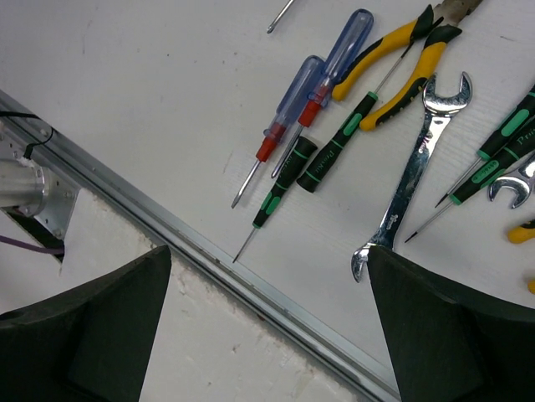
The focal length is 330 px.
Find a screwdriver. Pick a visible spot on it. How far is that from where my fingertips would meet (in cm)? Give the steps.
Where the fingertips would meet: pixel (267, 255), depth ≈ 14.9 cm
Screwdriver: pixel (294, 100), depth ≈ 28.9 cm
Forward = object depth - fingertip depth = 28.9 - 14.9 = 14.0 cm
Right of the fingertips ≈ 2.2 cm
Down from the fingertips ≈ -11.3 cm
Distance = sqrt(forward^2 + right^2 + down^2) = sqrt(14.0^2 + 2.2^2 + (-11.3)^2) = 18.1 cm
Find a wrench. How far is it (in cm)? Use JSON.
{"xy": [440, 109], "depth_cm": 25.0}
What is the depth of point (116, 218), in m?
0.408
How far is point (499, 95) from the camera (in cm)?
23.7
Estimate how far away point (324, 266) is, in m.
0.303
